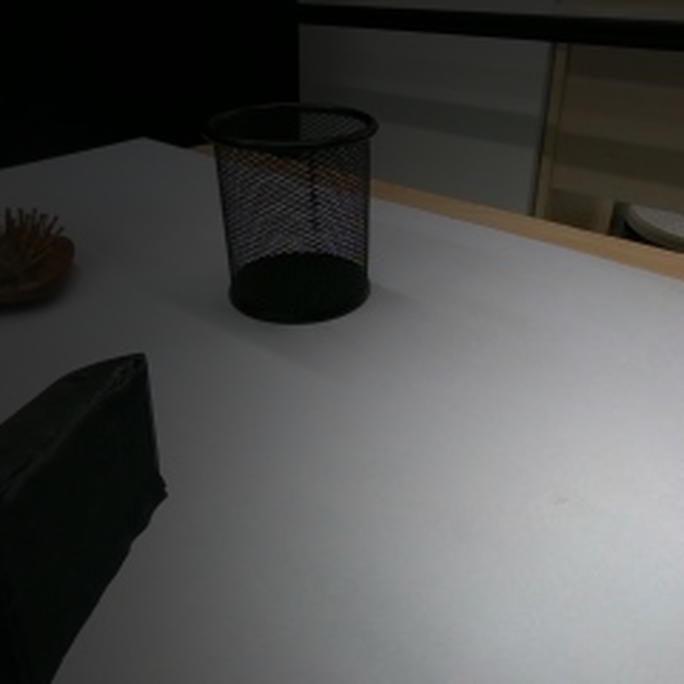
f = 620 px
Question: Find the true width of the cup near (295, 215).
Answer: 7.6 centimetres

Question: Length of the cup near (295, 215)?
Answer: 12.7 centimetres

